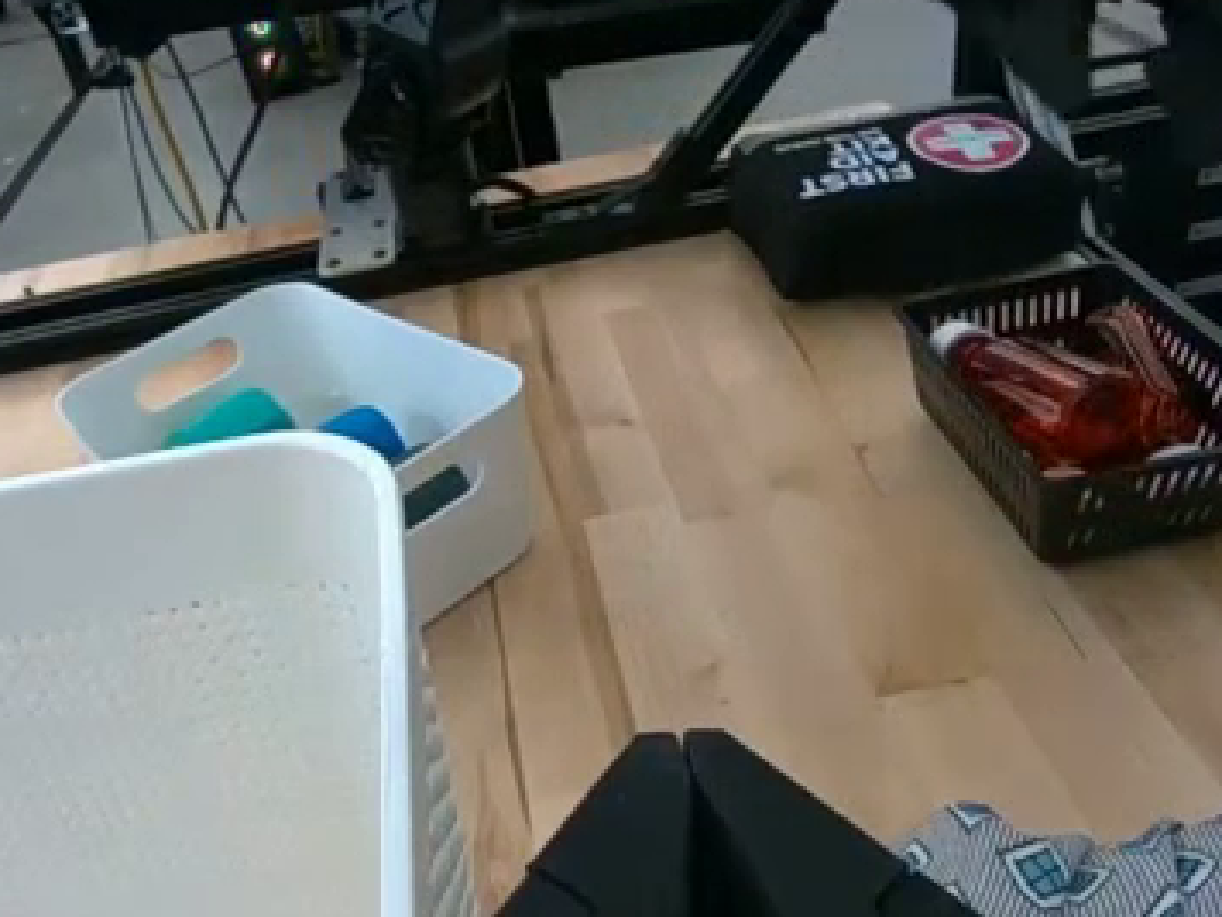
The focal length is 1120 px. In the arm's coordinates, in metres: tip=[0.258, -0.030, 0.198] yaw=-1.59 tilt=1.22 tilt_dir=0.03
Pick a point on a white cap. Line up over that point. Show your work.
White cap: at (952, 331)
Where the gripper would land: below the picture
Offset right in the picture ≈ 0.135 m
Offset up in the picture ≈ 0.383 m
Picture right, in the arm's axes = (cos(yaw), sin(yaw)) = (cos(-1.59), sin(-1.59)) = (-0.019, -1.000)
Picture up, in the arm's axes = (-sin(yaw), cos(yaw)) = (1.000, -0.019)
Move = offset right * picture right + offset up * picture up = 0.135 * (-0.019, -1.000) + 0.383 * (1.000, -0.019) = (0.380, -0.142) m
Goal = tip + move = (0.258, -0.030) + (0.380, -0.142) = (0.638, -0.172) m
Length of the move = sqrt(0.380^2 + (-0.142)^2) = 0.406 m
Lined up before the move (within 0.02 m)? 0.406 >= 0.02, so no
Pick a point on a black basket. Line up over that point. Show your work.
Black basket: at (1117, 510)
Where the gripper would land: below the picture
Offset right in the picture ≈ 0.171 m
Offset up in the picture ≈ 0.271 m
Picture right, in the arm's axes = (cos(yaw), sin(yaw)) = (cos(-1.59), sin(-1.59)) = (-0.019, -1.000)
Picture up, in the arm's axes = (-sin(yaw), cos(yaw)) = (1.000, -0.019)
Move = offset right * picture right + offset up * picture up = 0.171 * (-0.019, -1.000) + 0.271 * (1.000, -0.019) = (0.268, -0.176) m
Goal = tip + move = (0.258, -0.030) + (0.268, -0.176) = (0.526, -0.206) m
Length of the move = sqrt(0.268^2 + (-0.176)^2) = 0.321 m
Lined up before the move (within 0.02 m)? 0.321 >= 0.02, so no
